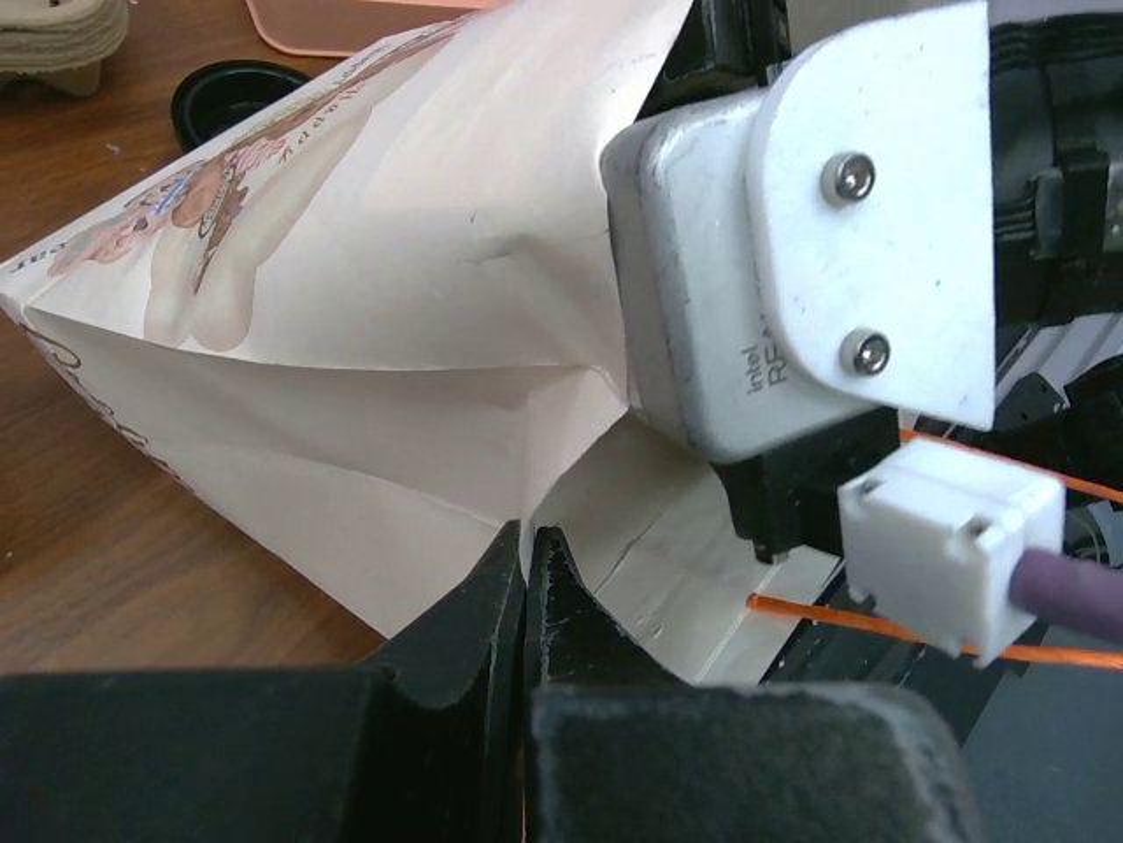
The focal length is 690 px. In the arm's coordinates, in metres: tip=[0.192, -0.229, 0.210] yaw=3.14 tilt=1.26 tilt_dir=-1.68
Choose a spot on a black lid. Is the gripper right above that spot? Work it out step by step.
Black lid: pixel (220, 95)
Going straight down, the gripper lands at: (535, 540)
Error right in the picture ≈ -0.133 m
Error up in the picture ≈ 0.274 m
Picture right, in the arm's axes = (cos(yaw), sin(yaw)) = (cos(3.14), sin(3.14)) = (-1.000, 0.002)
Picture up, in the arm's axes = (-sin(yaw), cos(yaw)) = (-0.002, -1.000)
Move = error right · picture right + error up · picture up = -0.133 · (-1.000, 0.002) + 0.274 · (-0.002, -1.000) = (0.132, -0.274) m
Target = tip + move = (0.192, -0.229) + (0.132, -0.274) = (0.324, -0.503) m
Length of the move = √(0.132² + (-0.274)²) = 0.304 m
Lined up (within 0.02 m)? 0.304 ≥ 0.02, so no
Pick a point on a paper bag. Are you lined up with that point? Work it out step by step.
Paper bag: pixel (344, 317)
Going straight down, the gripper lands at: (535, 540)
Error right in the picture ≈ -0.045 m
Error up in the picture ≈ 0.036 m
Picture right, in the arm's axes = (cos(yaw), sin(yaw)) = (cos(3.14), sin(3.14)) = (-1.000, 0.002)
Picture up, in the arm's axes = (-sin(yaw), cos(yaw)) = (-0.002, -1.000)
Move = error right · picture right + error up · picture up = -0.045 · (-1.000, 0.002) + 0.036 · (-0.002, -1.000) = (0.045, -0.036) m
Target = tip + move = (0.192, -0.229) + (0.045, -0.036) = (0.237, -0.265) m
Length of the move = √(0.045² + (-0.036)²) = 0.058 m
Lined up (within 0.02 m)? 0.058 ≥ 0.02, so no
